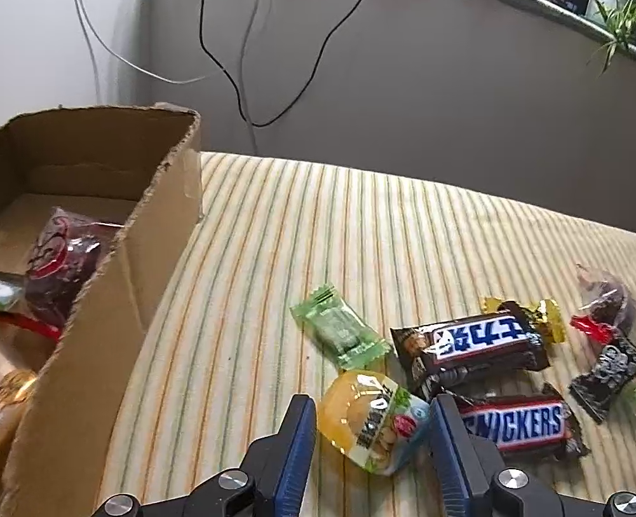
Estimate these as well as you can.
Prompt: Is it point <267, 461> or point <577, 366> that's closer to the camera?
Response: point <267, 461>

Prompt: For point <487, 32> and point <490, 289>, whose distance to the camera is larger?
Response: point <487, 32>

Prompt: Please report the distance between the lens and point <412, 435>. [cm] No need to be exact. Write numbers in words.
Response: thirteen centimetres

